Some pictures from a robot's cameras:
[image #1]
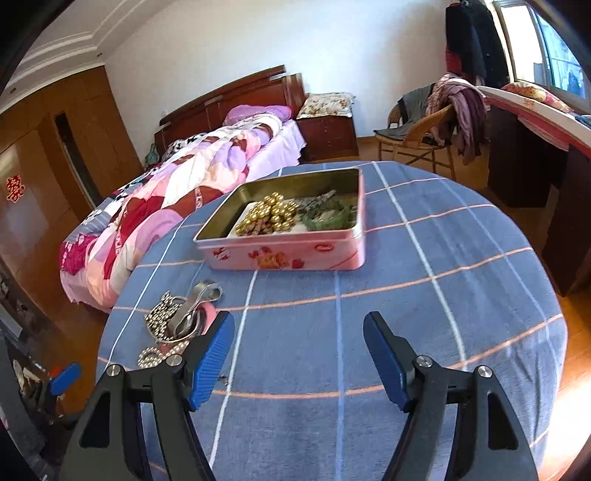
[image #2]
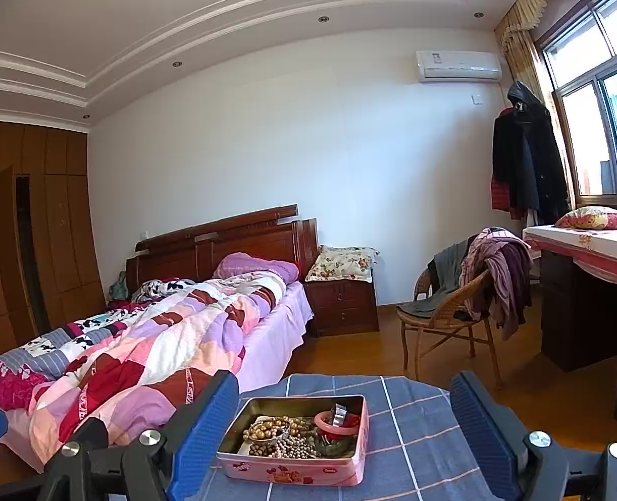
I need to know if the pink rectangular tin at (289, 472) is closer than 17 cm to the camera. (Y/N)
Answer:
N.
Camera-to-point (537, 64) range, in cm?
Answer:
That's 175.8 cm.
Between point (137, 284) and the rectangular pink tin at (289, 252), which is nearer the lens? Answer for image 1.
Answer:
The rectangular pink tin at (289, 252) is nearer.
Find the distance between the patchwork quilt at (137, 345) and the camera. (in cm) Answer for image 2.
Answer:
That's 98.6 cm.
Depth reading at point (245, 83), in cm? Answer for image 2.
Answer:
268.6 cm or so.
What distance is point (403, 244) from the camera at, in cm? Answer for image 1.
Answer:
Approximately 22.5 cm.
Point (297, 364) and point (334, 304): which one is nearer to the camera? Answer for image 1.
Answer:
Closer: point (297, 364)
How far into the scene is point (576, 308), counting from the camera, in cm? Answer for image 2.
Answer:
That's 107.7 cm.
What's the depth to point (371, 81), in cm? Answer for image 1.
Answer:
About 169.2 cm from the camera.
